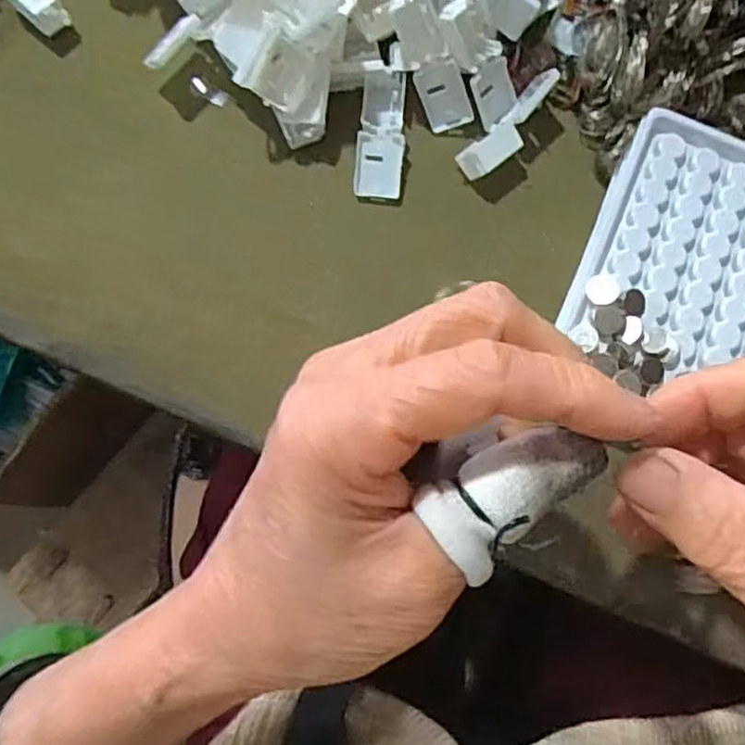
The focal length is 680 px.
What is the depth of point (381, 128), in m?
0.288
